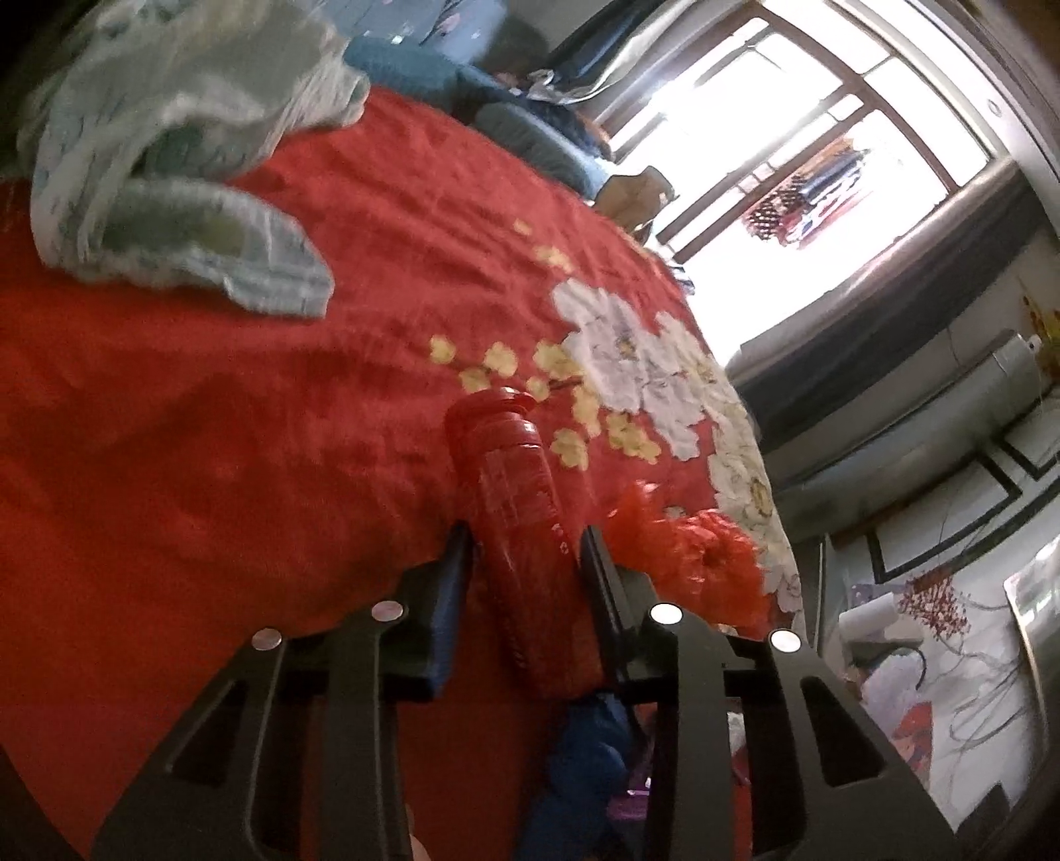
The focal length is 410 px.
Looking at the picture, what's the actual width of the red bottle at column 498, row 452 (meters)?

Somewhere near 0.024m.

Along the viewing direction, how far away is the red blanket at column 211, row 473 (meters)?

Roughly 0.091m from the viewpoint.

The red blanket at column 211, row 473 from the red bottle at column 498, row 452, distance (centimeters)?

Roughly 8.7cm.

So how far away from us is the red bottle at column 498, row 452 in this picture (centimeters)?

I'd say 11.9cm.

